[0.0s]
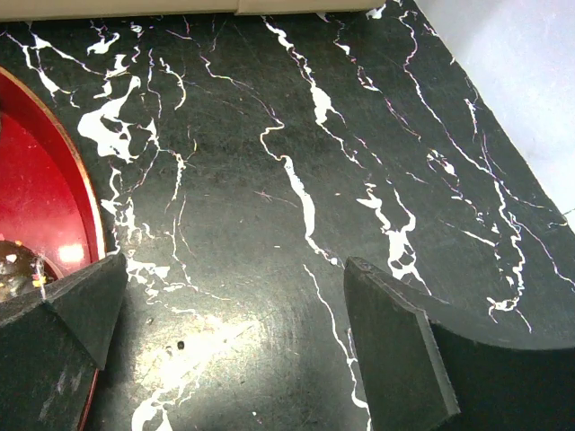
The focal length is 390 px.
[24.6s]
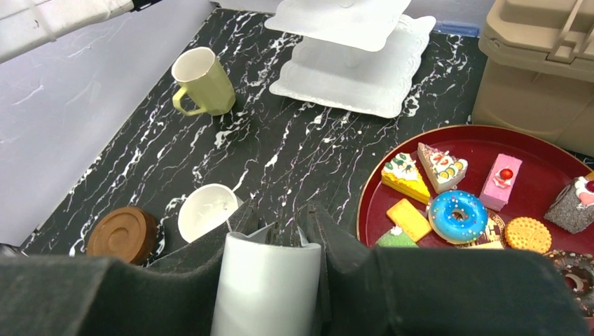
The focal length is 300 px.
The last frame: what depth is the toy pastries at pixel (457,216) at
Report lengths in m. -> Looks like 0.397m.
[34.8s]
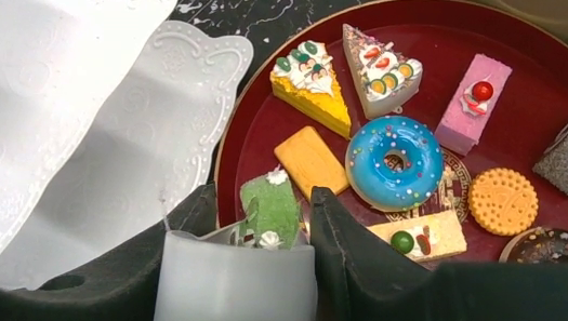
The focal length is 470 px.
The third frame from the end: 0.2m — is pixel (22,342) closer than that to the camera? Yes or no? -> yes
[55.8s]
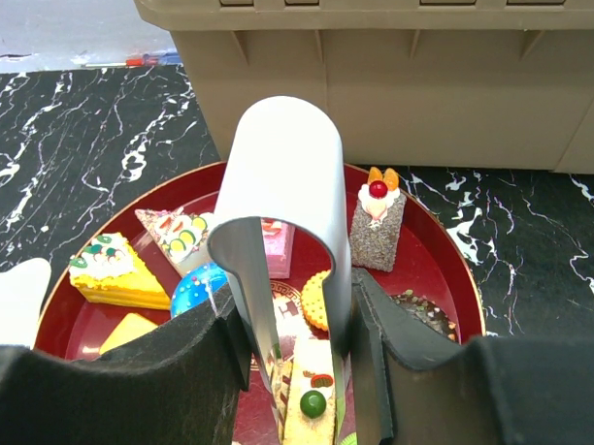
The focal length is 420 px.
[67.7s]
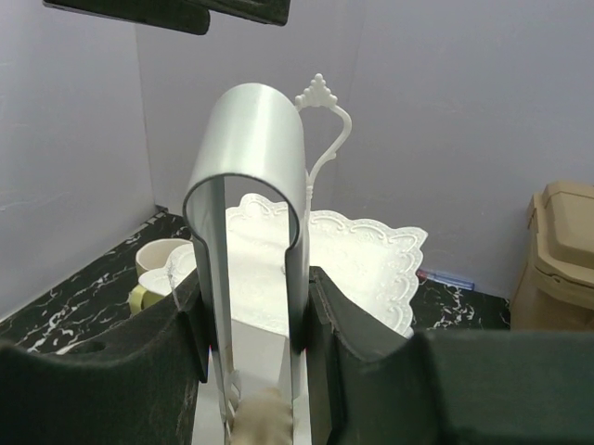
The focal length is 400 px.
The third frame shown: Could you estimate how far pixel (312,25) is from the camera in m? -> It's roughly 0.367m from the lens.
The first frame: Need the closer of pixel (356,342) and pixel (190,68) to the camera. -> Pixel (356,342) is nearer the lens.
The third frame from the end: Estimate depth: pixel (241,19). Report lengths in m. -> The depth is 0.407m.
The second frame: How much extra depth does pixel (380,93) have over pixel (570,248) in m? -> 0.174m farther.
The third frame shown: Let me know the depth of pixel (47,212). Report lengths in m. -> 0.370m from the camera.
